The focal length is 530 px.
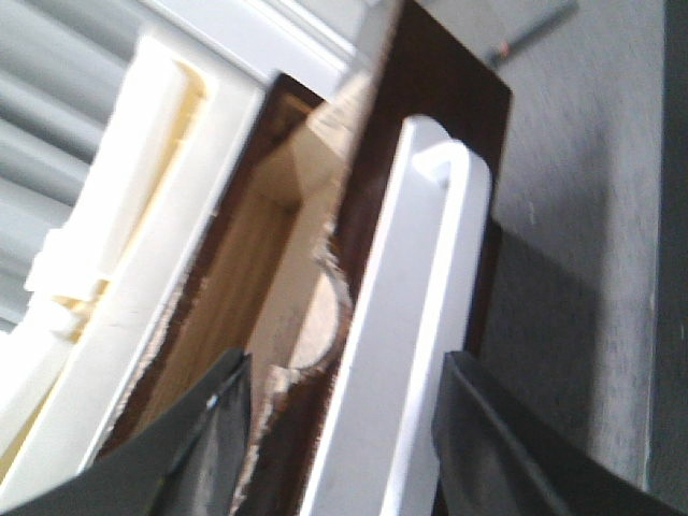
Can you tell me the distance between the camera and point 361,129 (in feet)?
0.696

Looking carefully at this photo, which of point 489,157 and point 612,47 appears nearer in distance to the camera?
point 489,157

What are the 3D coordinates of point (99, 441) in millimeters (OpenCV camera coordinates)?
(-111, 92, 242)

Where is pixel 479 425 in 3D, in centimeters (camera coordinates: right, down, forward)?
(2.2, 3.1, 8.6)

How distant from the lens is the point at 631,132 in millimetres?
356

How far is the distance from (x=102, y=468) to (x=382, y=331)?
0.419 ft

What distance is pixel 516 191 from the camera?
42.7 cm

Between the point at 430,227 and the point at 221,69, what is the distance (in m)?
0.181

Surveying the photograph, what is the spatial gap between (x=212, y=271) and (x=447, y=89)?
15.3 cm

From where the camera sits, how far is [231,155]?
0.310 meters

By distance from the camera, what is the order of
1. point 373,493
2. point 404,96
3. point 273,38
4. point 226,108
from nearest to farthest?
1. point 373,493
2. point 404,96
3. point 226,108
4. point 273,38

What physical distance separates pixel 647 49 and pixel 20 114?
76.7 centimetres

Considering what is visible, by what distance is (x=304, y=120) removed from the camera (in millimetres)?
352

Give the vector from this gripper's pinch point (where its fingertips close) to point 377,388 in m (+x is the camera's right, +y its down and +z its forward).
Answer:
(0.012, 0.019, 0.065)

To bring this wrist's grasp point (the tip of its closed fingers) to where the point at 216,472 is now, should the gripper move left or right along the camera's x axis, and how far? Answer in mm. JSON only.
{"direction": "left", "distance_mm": 21}

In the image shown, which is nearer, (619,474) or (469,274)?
(469,274)

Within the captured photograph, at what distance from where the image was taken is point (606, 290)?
1.027 ft

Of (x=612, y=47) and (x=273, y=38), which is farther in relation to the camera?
(x=273, y=38)

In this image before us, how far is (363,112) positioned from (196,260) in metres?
0.122

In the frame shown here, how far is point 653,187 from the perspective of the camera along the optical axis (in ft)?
1.055

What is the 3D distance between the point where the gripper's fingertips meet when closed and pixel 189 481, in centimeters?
4.8

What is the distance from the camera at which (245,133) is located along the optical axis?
12.46 inches

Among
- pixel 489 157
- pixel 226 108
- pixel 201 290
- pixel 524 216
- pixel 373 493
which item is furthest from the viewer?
pixel 524 216

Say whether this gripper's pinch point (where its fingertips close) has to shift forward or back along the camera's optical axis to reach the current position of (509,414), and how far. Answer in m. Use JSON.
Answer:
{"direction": "back", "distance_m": 0.030}

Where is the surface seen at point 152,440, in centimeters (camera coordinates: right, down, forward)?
(-2.7, 2.9, 7.5)

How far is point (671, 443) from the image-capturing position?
247 mm

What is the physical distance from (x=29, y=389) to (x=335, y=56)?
0.950m
